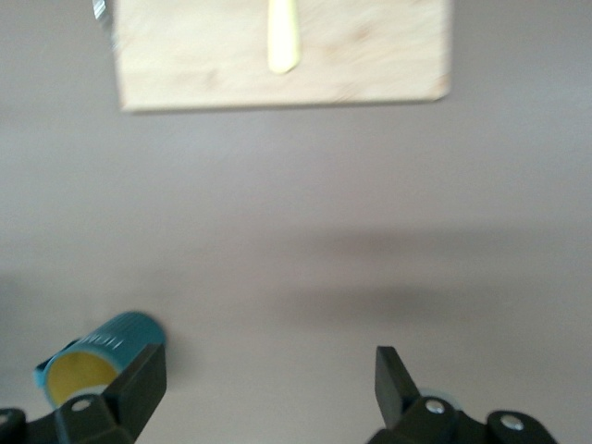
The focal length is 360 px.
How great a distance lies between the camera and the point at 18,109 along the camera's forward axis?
0.395 meters

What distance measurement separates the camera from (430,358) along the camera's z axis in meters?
0.411

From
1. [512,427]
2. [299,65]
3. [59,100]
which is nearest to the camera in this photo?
[512,427]

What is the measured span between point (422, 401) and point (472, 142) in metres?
0.332

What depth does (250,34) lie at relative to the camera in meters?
0.353

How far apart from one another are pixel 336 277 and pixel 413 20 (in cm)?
27.3

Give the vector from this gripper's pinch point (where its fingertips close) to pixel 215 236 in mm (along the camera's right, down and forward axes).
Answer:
(-82, -45, 240)

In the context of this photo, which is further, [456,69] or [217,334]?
[217,334]

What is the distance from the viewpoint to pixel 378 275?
0.400 m

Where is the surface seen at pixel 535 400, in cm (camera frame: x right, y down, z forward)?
(27.4, 20.6, 41.1)

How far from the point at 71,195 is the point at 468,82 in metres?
0.450

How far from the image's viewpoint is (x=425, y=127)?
0.373m

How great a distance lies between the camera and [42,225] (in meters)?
0.414

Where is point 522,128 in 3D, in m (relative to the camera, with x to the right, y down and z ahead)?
(0.231, -0.099, 0.367)

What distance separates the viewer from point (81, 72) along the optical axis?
1.264ft

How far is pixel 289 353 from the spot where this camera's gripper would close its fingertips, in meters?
0.273

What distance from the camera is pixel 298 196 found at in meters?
0.392

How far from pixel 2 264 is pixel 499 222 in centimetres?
57.5

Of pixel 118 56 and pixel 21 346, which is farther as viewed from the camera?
pixel 21 346

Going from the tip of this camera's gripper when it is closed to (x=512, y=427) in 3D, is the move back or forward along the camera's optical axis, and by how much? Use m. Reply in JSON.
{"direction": "back", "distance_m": 0.071}

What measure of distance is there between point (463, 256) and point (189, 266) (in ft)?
1.010

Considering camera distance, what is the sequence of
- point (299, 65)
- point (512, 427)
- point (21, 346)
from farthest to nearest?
point (21, 346) > point (299, 65) > point (512, 427)

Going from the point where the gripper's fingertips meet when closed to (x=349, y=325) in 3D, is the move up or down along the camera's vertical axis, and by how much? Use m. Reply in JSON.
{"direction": "down", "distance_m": 0.057}

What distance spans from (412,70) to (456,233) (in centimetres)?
17.6

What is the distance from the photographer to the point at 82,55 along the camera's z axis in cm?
38.2

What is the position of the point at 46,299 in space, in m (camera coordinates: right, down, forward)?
(-0.304, 0.092, 0.429)

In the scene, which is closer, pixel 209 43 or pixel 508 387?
pixel 209 43
